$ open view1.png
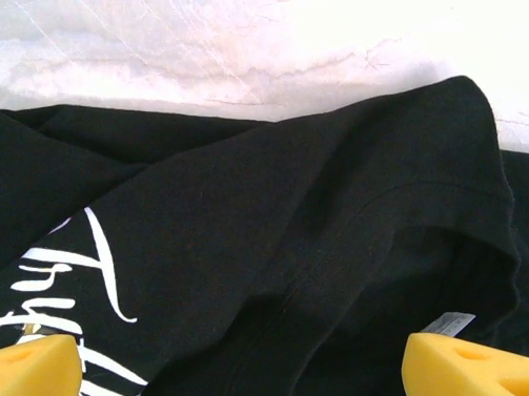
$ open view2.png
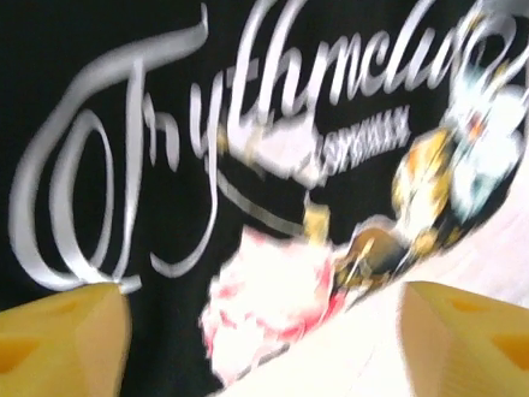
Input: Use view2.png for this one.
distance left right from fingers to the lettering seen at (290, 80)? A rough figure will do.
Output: right: 1 cm
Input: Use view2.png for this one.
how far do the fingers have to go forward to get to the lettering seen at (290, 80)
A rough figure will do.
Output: 9 cm
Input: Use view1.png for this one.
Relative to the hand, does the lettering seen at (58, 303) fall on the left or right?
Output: left
